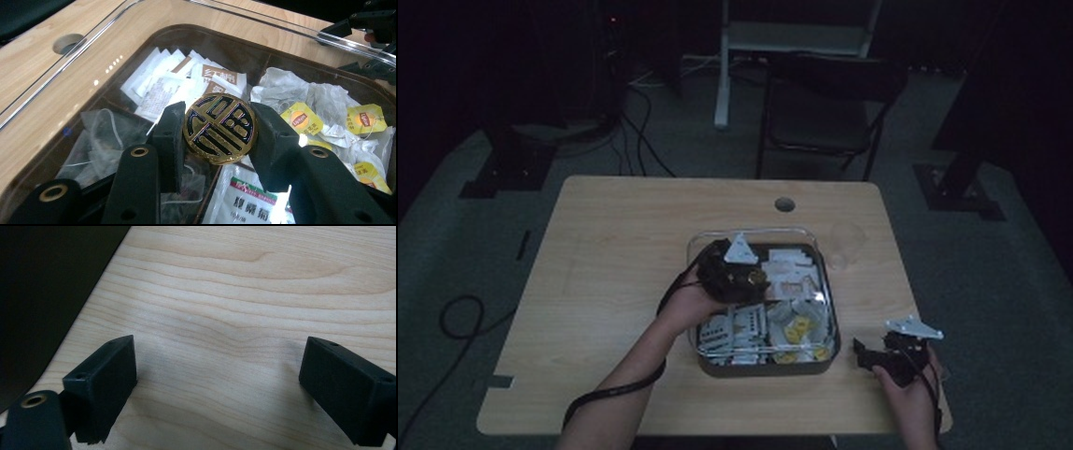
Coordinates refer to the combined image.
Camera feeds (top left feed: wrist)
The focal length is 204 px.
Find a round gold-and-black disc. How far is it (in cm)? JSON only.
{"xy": [219, 128], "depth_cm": 9.0}
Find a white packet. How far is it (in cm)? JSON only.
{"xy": [250, 199], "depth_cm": 14.7}
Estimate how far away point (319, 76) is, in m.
0.20
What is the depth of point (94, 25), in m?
0.34
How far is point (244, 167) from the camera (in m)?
0.16
